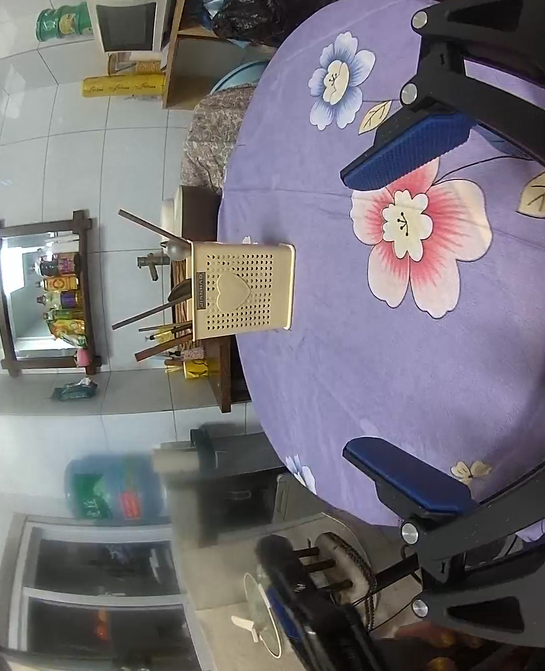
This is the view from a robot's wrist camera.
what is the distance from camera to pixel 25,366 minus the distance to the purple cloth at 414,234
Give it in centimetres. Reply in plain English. 96.4 cm more distance.
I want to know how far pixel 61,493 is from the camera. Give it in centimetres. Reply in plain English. Approximately 108.0 cm.
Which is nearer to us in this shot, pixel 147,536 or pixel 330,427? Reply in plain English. Pixel 330,427 is the nearer one.
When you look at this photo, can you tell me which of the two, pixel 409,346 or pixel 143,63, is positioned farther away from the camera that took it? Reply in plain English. I'd go with pixel 143,63.
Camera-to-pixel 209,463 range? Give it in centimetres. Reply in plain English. Its depth is about 103.0 cm.
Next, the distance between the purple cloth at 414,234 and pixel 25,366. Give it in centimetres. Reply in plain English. Looks like 169.8 cm.
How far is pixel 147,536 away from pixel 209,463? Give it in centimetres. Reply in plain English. Straight line: 54.0 cm.
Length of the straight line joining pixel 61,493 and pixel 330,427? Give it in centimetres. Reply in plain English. Looks like 142.5 cm.
